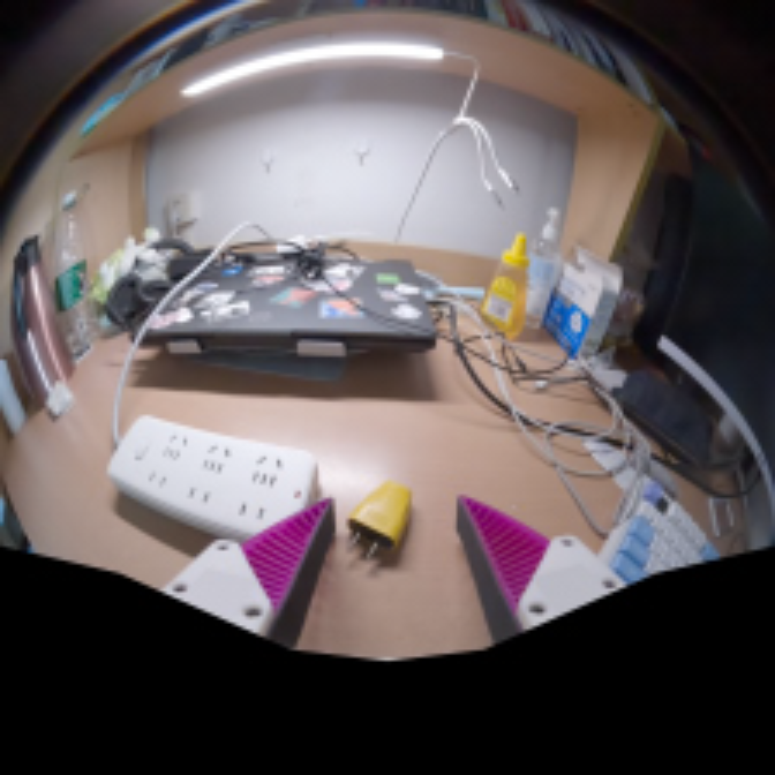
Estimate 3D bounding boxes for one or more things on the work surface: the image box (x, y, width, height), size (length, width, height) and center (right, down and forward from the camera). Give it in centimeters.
yellow plug adapter: [349, 481, 63, 76], [4.2, 3.5, 2.5], [-0.5, 8.5, 18.5] cm

